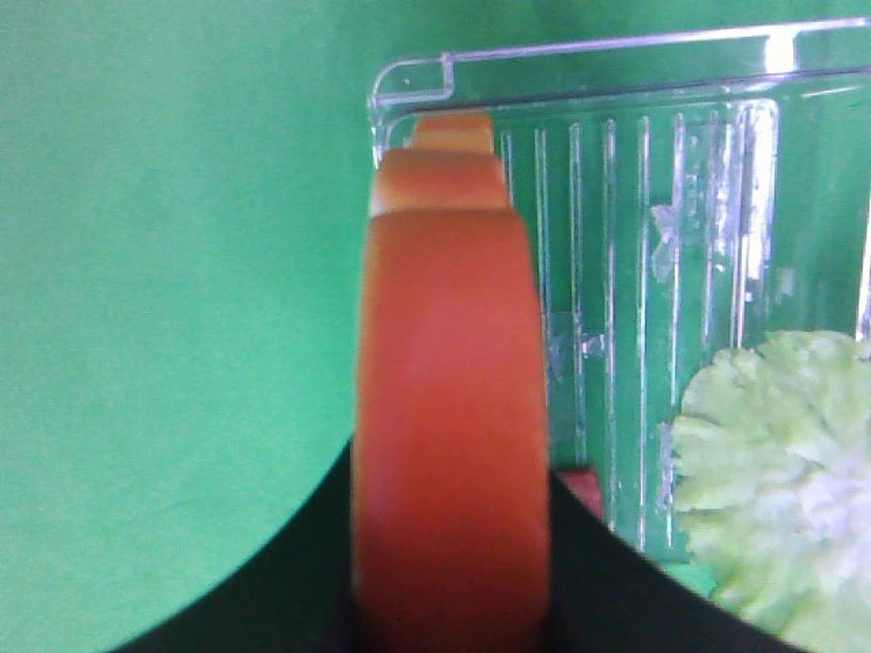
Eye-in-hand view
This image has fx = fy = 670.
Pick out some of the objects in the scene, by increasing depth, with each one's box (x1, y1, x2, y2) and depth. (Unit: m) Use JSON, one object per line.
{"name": "pale green lettuce", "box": [671, 332, 871, 653], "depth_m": 0.216}
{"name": "clear plastic container", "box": [370, 18, 871, 563], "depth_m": 0.224}

